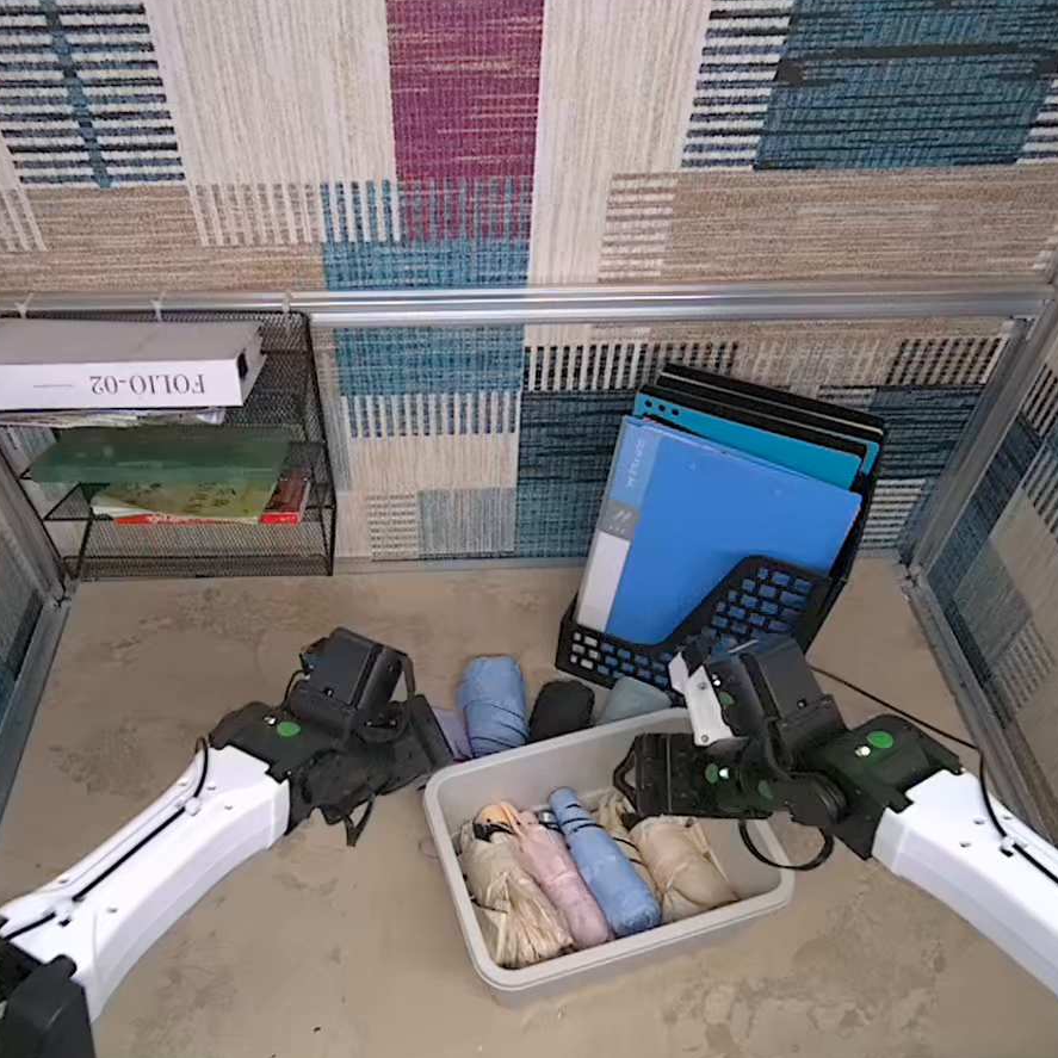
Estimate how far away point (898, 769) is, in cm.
55.9
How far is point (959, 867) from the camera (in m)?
0.505
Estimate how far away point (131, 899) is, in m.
0.479
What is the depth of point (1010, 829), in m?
0.509
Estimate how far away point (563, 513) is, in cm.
122.1
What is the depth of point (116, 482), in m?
1.039
